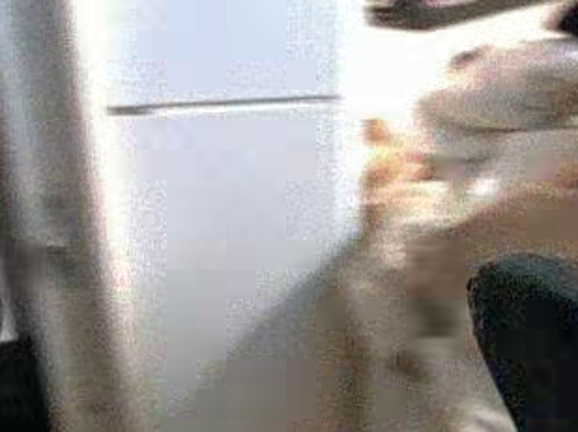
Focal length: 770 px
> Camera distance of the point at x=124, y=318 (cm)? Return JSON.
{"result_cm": 42.7}
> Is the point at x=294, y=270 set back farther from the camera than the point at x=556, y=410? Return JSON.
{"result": true}
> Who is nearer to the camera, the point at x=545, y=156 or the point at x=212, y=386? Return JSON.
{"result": "point at x=545, y=156"}
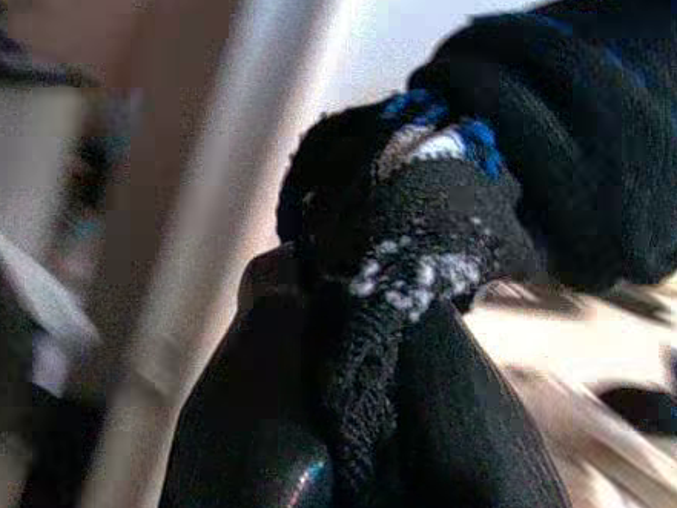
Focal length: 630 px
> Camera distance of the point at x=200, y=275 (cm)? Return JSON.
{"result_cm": 37.8}
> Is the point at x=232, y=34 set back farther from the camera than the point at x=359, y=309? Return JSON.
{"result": true}
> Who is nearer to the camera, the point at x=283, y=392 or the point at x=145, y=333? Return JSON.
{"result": "point at x=283, y=392"}
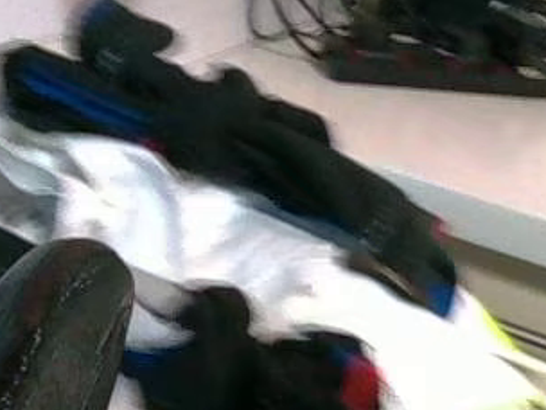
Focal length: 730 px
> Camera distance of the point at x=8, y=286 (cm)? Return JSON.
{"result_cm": 8.1}
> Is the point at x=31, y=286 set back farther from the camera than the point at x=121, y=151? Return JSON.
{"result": false}
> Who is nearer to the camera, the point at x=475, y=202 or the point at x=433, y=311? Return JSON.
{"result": "point at x=433, y=311"}
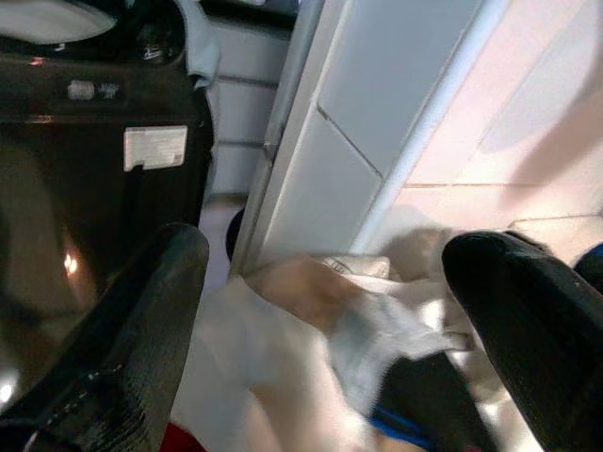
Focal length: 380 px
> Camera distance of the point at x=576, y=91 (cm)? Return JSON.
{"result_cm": 29.4}
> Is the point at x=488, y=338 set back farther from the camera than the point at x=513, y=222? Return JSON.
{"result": false}
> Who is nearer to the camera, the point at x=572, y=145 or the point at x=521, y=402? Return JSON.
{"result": "point at x=521, y=402"}
